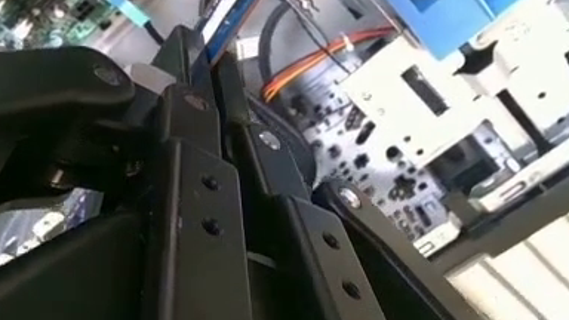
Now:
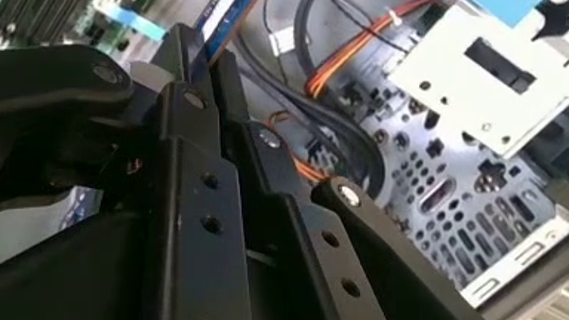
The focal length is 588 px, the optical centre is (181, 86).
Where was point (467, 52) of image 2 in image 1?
[403, 75]
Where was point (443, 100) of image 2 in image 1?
[380, 110]
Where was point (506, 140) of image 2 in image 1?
[420, 152]
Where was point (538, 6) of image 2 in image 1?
[461, 48]
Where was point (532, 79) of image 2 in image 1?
[447, 107]
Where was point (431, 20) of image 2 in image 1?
[375, 50]
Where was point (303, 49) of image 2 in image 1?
[265, 58]
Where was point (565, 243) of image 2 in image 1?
[451, 246]
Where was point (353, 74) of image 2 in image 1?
[300, 89]
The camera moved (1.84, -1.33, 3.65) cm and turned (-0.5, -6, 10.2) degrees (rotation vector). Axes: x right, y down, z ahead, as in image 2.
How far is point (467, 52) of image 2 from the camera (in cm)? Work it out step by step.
Match in image 1: (403, 75)
Lens distortion: small
With the camera's turn undone = (403, 75) rotated by (0.5, 6, -10.2) degrees = (470, 23)
Shift in y = 23 - 52 = -29 px
Pixels from centre = 23 - 86 = -63 px
Depth = (focal length * move down - pixels from centre * move ahead) / shift = (588 * (-1.33) - (-63) * 3.65) / (-29) = (-782.04 - (-229.95)) / (-29) = -552.09 / (-29) = 19.0 cm
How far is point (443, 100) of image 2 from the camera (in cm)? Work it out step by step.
Match in image 1: (380, 110)
Lens distortion: small
With the camera's turn undone = (380, 110) rotated by (0.5, 6, -10.2) degrees = (452, 63)
Shift in y = 63 - 100 = -37 px
Pixels from centre = 63 - 86 = -23 px
Depth = (focal length * move down - pixels from centre * move ahead) / shift = (588 * (-1.33) - (-23) * 3.65) / (-37) = (-782.04 - (-83.95)) / (-37) = -698.09 / (-37) = 18.9 cm
